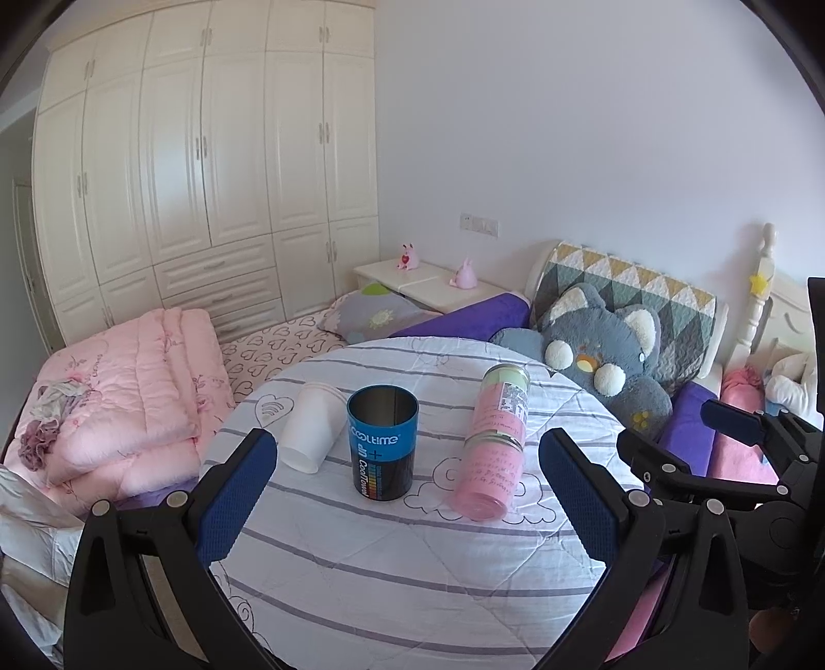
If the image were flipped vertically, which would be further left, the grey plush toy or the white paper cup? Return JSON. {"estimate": "the white paper cup"}
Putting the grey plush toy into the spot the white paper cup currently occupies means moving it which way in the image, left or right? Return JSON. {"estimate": "left"}
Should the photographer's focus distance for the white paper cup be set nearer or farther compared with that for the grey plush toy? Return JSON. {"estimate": "nearer"}
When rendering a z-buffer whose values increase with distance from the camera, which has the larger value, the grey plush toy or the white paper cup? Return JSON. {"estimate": "the grey plush toy"}
